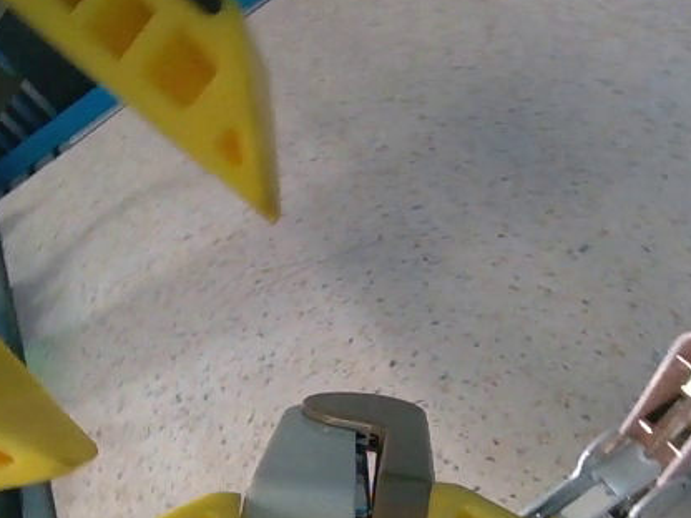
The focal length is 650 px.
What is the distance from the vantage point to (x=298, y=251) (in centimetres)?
38.2

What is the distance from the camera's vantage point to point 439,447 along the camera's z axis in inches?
10.97

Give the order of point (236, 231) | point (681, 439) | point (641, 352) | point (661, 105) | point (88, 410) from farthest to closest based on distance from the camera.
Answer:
1. point (236, 231)
2. point (88, 410)
3. point (661, 105)
4. point (641, 352)
5. point (681, 439)

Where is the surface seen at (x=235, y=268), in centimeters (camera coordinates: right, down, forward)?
(-6.7, 0.6, 39.4)

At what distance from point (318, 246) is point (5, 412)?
269 mm

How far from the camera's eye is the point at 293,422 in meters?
0.122

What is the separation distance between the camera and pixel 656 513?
232 mm

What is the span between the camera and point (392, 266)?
34.8 cm

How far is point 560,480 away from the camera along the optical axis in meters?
0.253

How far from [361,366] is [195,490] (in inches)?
4.02

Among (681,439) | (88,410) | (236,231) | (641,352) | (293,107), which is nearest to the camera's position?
(681,439)

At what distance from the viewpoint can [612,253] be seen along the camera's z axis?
303 millimetres

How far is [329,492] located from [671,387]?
6.61 inches

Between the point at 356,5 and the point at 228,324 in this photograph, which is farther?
the point at 356,5

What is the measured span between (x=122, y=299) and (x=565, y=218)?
0.275m

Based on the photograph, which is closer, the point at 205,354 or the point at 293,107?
the point at 205,354

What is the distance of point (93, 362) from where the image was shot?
0.393m

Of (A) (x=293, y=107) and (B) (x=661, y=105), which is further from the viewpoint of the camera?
(A) (x=293, y=107)

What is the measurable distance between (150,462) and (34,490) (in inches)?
3.09

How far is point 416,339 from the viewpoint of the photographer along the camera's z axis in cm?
31.5

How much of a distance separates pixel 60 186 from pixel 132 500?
0.308 m

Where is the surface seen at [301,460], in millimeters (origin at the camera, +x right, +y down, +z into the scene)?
(-7, 32, 100)

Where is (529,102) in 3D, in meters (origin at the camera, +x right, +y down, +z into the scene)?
(0.105, -0.090, 0.382)
